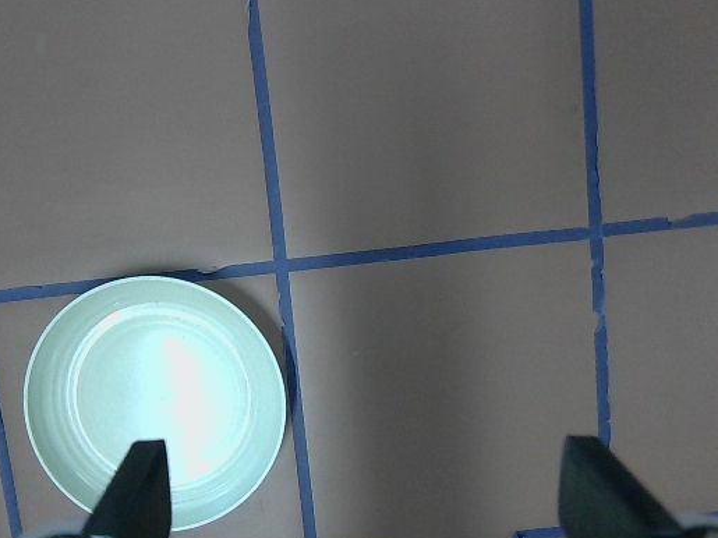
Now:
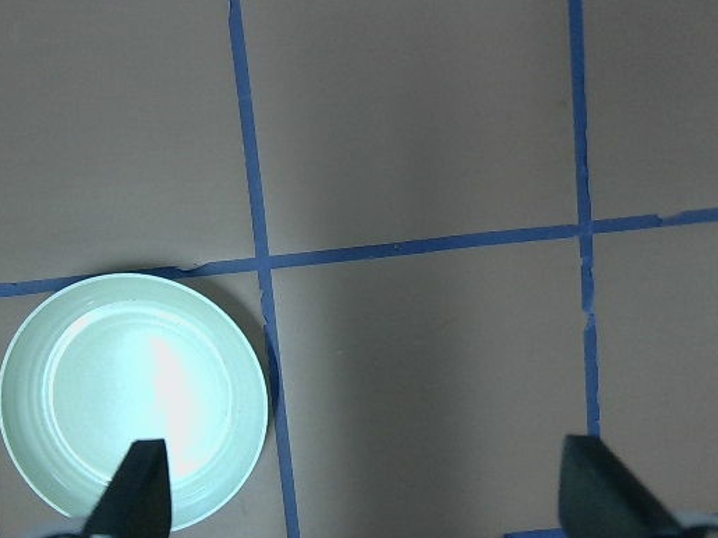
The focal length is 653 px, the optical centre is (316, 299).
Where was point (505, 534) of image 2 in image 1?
[517, 531]
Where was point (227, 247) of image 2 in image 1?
[246, 250]
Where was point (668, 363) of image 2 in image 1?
[678, 363]
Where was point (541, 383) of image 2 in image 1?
[553, 383]
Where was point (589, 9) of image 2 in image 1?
[599, 17]
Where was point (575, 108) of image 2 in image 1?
[585, 114]
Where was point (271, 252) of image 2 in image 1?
[288, 256]
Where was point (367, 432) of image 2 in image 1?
[382, 431]
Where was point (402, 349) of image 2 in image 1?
[416, 349]
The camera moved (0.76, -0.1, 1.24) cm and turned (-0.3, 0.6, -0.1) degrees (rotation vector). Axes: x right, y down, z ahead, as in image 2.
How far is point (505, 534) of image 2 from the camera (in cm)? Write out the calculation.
Same point in image 1: (517, 531)
Lens distortion: small
With the camera's turn undone = (517, 531) rotated by (0.3, -0.6, 0.1) degrees = (509, 527)
Shift in y = 527 − 534 = -7 px, too small to triangulate
Depth ≈ 51.5 cm
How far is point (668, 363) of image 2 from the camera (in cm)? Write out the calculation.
Same point in image 1: (678, 363)
Lens distortion: small
With the camera's turn undone = (678, 363) rotated by (0.3, -0.6, 0.1) degrees = (669, 360)
Shift in y = 360 − 363 = -3 px, too small to triangulate
Depth ≈ 49.5 cm
